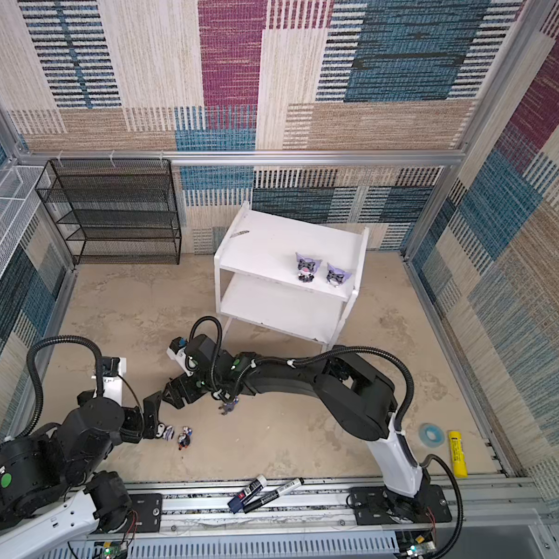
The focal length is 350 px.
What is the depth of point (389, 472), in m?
0.625
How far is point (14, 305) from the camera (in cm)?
94.9
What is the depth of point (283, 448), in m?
0.836
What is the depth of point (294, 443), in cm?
84.4
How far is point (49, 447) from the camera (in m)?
0.477
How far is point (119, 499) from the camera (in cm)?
65.5
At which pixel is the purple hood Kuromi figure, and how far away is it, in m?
(335, 276), 0.680 m
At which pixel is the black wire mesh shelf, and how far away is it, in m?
(109, 217), 1.140 m
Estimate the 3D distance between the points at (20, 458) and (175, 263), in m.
0.735
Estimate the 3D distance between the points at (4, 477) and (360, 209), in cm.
111.8
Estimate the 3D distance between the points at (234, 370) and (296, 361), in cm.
15.4
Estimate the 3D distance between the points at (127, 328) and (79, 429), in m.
0.630
